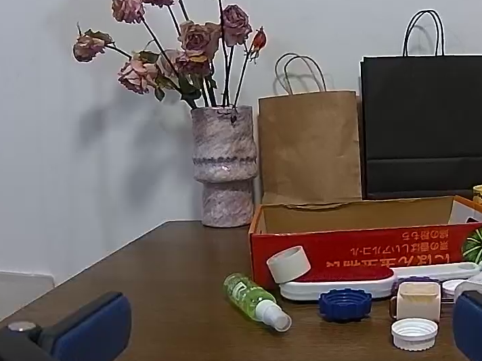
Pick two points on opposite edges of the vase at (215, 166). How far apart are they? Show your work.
Actual size ≈ 12.6 cm
Endpoints: (193, 168), (256, 165)
Size in pixels = √((256 − 193)² + (168 − 165)²) = 63 px
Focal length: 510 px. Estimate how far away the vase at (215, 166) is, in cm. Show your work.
Depth = focal length × actual size / size in pixels = 510 × 12.6 / 63 = 102.0 cm
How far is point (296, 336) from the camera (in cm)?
46.5
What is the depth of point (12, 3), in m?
1.129
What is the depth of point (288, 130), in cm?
103.9
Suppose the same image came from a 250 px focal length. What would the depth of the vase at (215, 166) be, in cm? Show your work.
Depth = focal length × actual size / size in pixels = 250 × 12.6 / 63 = 50.0 cm
